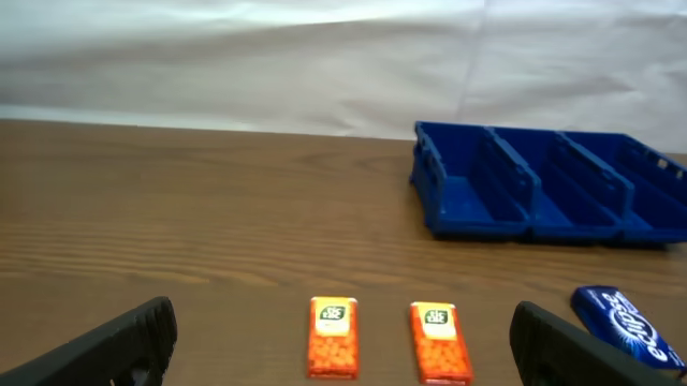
[request] what depth is the creased white sheet at pixel (216, 54) at
I need it in centimetres.
[reply] Around 52.2cm
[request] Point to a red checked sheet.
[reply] I don't see the red checked sheet anywhere in the frame.
